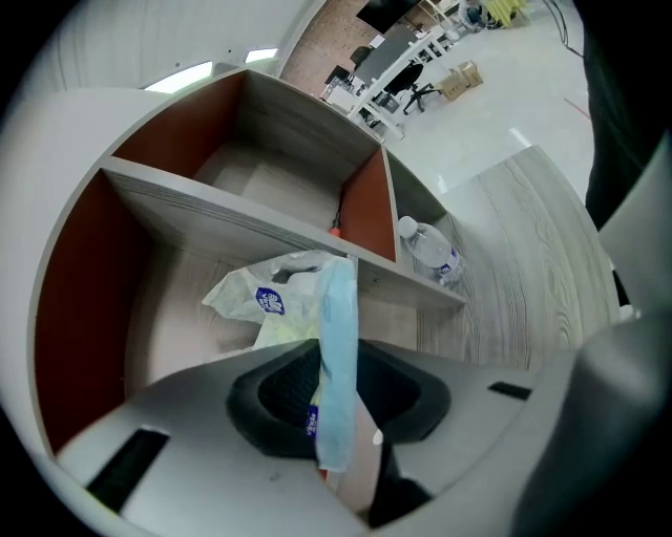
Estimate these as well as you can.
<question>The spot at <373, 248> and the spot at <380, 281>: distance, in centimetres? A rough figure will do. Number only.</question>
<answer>4</answer>
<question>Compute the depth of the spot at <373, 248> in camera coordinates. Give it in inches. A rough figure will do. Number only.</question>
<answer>8</answer>
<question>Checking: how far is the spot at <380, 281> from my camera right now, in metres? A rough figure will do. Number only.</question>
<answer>0.19</answer>
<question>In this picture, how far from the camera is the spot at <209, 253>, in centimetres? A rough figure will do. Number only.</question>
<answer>16</answer>
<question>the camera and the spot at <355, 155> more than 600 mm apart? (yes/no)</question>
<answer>No.</answer>
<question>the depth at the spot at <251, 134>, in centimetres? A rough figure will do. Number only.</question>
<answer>23</answer>
